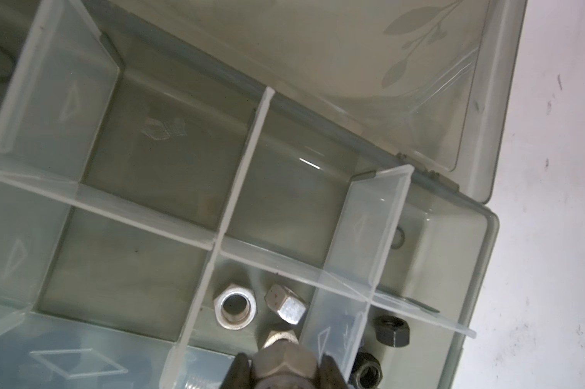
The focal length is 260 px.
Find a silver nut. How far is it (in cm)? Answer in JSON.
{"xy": [283, 300], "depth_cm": 14.1}
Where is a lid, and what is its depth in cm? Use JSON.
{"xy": [398, 65], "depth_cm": 17.5}
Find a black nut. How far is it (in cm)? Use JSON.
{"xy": [391, 328], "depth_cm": 16.9}
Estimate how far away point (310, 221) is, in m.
0.166
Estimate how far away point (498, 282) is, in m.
0.220
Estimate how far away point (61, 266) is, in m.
0.131
